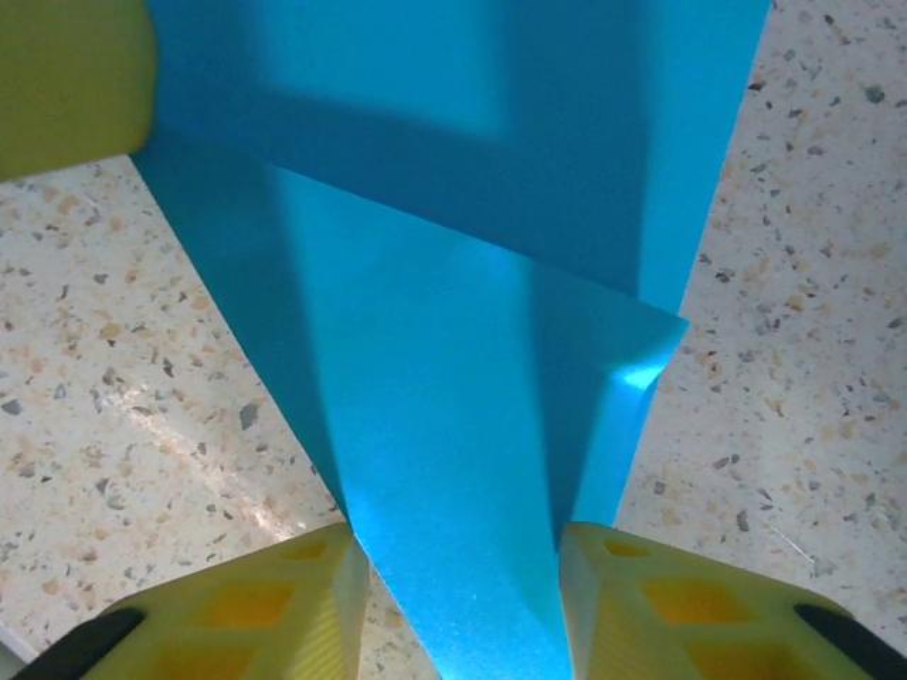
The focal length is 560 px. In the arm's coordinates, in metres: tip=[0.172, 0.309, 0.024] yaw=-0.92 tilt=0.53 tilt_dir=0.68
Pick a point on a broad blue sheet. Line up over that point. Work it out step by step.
Broad blue sheet: at (435, 206)
Going straight down, the gripper lands at: (464, 539)
Gap right in the picture ≈ -0.005 m
Gap up in the picture ≈ 0.061 m
Picture right, in the arm's axes = (cos(yaw), sin(yaw)) = (cos(-0.92), sin(-0.92)) = (0.606, -0.796)
Picture up, in the arm's axes = (-sin(yaw), cos(yaw)) = (0.796, 0.606)
Move = gap right * picture right + gap up * picture up = -0.005 * (0.606, -0.796) + 0.061 * (0.796, 0.606) = (0.046, 0.041) m
Target = tip + move = (0.172, 0.309) + (0.046, 0.041) = (0.218, 0.350) m
Distance to move = sqrt(0.046^2 + 0.041^2) = 0.062 m
Already lined up (within 0.02 m)? 0.062 >= 0.02, so no
